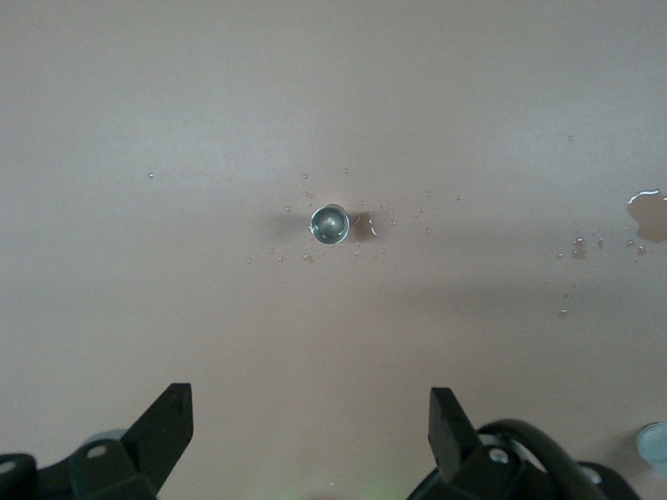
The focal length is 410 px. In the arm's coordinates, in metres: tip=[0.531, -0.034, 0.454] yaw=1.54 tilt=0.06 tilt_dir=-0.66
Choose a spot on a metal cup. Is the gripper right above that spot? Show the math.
Metal cup: at (329, 221)
Spot straight below the gripper: (340, 253)
Gap right in the picture ≈ -0.011 m
Gap up in the picture ≈ 0.055 m
Picture right, in the arm's axes = (cos(yaw), sin(yaw)) = (cos(1.54), sin(1.54)) = (0.031, 1.000)
Picture up, in the arm's axes = (-sin(yaw), cos(yaw)) = (-1.000, 0.031)
Move = gap right · picture right + gap up · picture up = -0.011 · (0.031, 1.000) + 0.055 · (-1.000, 0.031) = (-0.055, -0.009) m
Goal = tip + move = (0.531, -0.034) + (-0.055, -0.009) = (0.476, -0.043) m
Length of the move = √((-0.055)² + (-0.009)²) = 0.056 m
Lined up (within 0.02 m)? 0.056 ≥ 0.02, so no
